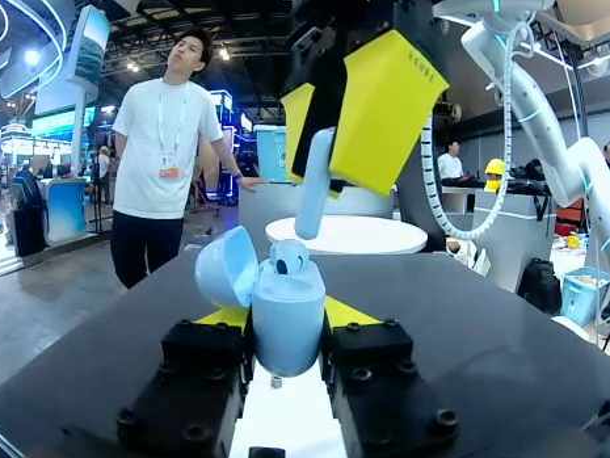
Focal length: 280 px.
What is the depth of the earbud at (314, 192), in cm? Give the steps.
True size: about 3.1 cm
Opposite edges: (305, 240), (327, 129)
Size in the image = sqrt((327 - 305)^2 + (240 - 129)^2) = 113 px
Distance = focal length * true size / size in the image = 280 * 3.1 / 113 = 7.7 cm
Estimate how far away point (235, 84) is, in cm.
631.9
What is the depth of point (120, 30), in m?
4.977
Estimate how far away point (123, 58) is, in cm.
511.9
